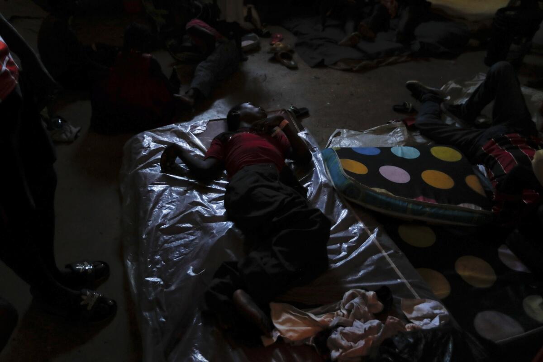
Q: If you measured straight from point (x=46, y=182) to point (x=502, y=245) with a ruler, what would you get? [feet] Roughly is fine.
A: 7 feet
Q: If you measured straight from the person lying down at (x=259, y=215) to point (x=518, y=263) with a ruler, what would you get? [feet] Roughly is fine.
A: 4 feet
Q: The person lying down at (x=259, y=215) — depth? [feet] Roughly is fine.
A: 7 feet
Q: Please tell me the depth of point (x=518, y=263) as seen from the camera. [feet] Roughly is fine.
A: 8 feet
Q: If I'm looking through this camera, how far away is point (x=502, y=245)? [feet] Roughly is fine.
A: 8 feet
